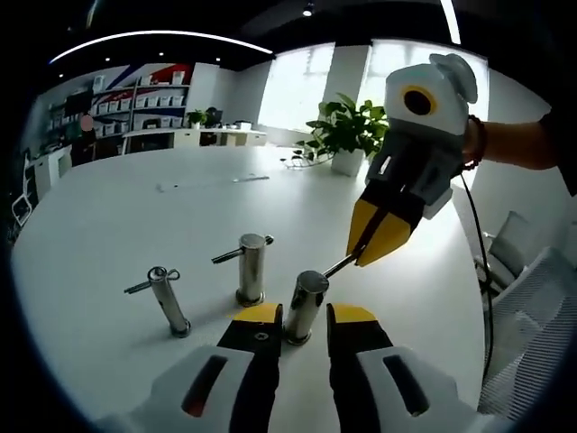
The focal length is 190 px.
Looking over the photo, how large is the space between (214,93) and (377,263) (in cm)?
581.1

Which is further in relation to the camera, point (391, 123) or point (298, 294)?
point (391, 123)

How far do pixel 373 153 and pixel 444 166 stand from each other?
67.1 cm

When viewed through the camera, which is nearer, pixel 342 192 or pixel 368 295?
pixel 368 295

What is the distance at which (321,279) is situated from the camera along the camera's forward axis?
112mm

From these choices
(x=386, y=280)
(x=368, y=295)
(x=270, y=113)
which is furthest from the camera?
(x=270, y=113)

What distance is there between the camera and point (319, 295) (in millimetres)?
104

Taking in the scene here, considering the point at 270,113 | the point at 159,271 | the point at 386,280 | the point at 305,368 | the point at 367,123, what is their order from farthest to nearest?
the point at 270,113 → the point at 367,123 → the point at 386,280 → the point at 305,368 → the point at 159,271

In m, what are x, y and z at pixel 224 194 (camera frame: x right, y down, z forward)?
(-0.153, -0.050, 0.360)

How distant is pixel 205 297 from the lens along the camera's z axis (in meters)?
0.148

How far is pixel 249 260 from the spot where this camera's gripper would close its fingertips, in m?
0.053

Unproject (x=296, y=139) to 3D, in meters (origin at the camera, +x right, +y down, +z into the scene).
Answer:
(-0.076, -1.484, 3.322)

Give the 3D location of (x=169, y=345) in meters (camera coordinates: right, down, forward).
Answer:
(-0.099, 0.095, 0.094)

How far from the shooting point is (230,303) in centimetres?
15.1

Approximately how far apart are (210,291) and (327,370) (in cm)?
12.3

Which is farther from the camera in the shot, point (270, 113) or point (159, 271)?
point (270, 113)

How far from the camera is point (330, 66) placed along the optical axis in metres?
2.354

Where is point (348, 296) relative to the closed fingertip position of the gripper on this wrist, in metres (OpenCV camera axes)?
(0.048, 0.024, 0.073)

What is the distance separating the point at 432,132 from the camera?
0.390ft

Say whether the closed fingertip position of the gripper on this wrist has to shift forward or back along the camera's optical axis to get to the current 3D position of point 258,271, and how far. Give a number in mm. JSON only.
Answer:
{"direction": "forward", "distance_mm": 26}

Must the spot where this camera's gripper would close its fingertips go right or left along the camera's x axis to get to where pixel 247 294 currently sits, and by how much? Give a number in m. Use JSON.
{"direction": "left", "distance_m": 0.049}

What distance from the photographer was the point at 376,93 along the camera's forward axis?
2125mm

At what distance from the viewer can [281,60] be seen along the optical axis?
3199 millimetres

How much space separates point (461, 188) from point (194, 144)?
3.600 meters

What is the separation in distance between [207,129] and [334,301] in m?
3.277

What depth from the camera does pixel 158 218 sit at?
0.765ft

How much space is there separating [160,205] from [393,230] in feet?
1.124
